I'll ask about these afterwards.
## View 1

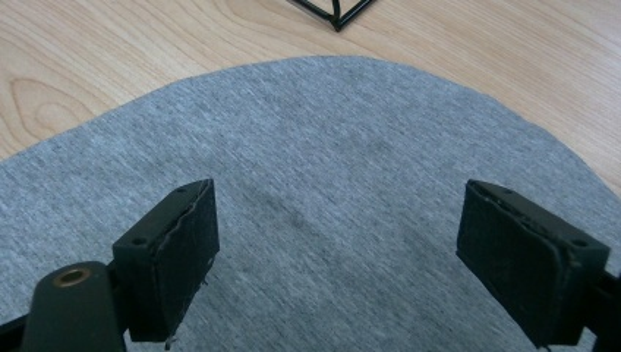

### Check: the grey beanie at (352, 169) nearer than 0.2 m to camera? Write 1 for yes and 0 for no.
1

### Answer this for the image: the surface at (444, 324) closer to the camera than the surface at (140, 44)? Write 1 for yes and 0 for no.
1

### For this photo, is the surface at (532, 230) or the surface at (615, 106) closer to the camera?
surface at (532, 230)

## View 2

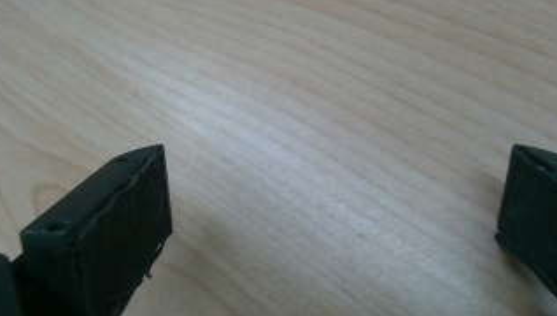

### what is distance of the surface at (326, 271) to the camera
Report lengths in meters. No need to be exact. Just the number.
0.10

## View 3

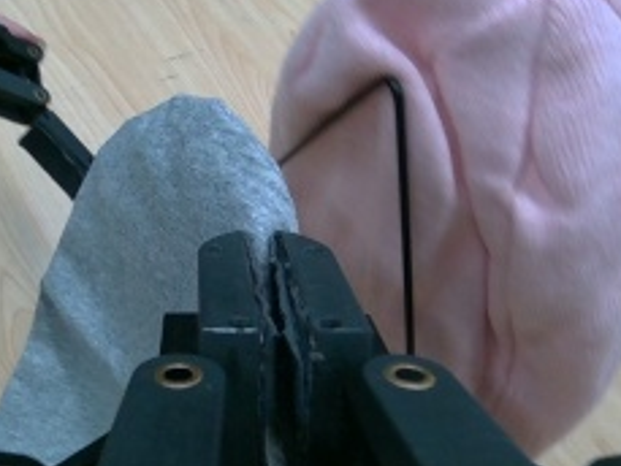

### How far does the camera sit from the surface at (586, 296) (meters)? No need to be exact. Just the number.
0.20

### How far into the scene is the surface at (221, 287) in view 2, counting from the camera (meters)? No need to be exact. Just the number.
0.10

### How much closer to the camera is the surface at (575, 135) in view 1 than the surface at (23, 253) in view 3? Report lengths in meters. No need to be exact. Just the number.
0.19

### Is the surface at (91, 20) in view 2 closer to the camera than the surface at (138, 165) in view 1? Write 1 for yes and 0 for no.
0

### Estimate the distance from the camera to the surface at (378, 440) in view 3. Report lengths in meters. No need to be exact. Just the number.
0.07

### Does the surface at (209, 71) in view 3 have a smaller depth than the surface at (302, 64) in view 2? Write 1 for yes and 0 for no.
0

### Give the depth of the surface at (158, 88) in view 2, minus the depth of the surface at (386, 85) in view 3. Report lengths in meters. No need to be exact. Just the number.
-0.06

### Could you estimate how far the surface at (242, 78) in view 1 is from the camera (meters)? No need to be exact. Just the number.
0.13

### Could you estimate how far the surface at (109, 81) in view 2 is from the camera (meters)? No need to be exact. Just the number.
0.14

